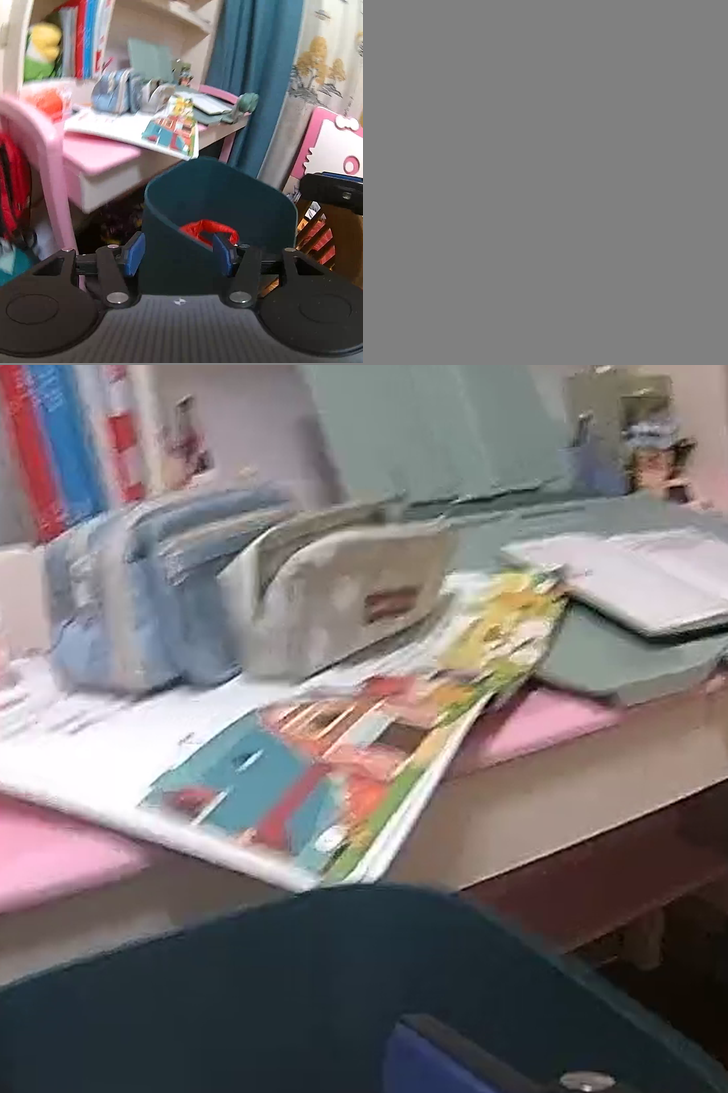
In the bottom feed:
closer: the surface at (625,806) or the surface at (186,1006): The surface at (186,1006)
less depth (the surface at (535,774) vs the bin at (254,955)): The bin at (254,955)
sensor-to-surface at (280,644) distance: 53.4 cm
